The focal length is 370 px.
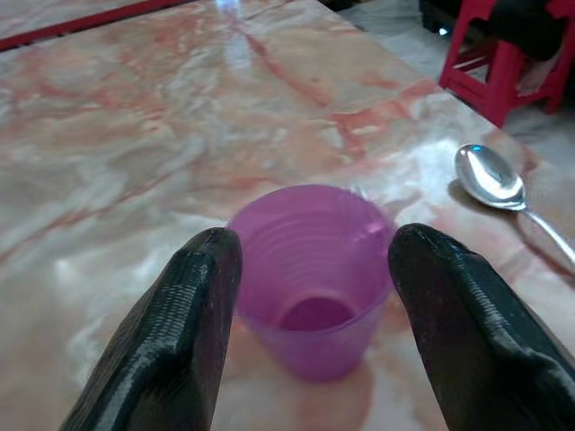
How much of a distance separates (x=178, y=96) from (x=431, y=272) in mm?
432

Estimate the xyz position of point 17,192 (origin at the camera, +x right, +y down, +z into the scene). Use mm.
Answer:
(-270, -22, 359)

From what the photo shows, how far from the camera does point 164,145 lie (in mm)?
375

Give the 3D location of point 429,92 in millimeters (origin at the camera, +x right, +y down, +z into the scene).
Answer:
(137, -123, 369)

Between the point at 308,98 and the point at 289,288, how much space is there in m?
0.25

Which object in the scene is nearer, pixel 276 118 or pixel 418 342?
pixel 418 342

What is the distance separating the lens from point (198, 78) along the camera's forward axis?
47.2 centimetres

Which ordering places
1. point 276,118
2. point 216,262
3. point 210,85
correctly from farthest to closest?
point 210,85 → point 276,118 → point 216,262

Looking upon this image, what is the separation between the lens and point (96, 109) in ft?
1.50

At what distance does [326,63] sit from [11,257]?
0.38 meters

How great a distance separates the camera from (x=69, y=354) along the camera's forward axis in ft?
0.75

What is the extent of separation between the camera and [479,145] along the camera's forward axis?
0.27 meters

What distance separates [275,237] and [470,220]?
0.15 metres

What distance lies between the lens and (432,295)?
0.265 feet

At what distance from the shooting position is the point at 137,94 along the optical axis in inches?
18.41

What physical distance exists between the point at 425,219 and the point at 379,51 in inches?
11.05

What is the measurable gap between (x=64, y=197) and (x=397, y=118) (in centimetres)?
32.1

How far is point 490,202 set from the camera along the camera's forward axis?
0.819ft

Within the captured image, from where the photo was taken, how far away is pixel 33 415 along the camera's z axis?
0.21m

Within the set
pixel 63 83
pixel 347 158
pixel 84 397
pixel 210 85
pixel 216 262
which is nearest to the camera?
pixel 84 397

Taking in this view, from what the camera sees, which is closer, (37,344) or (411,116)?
(37,344)

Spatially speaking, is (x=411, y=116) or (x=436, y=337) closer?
(x=436, y=337)

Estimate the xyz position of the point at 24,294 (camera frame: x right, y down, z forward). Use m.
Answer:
(-0.197, 0.059, 0.268)
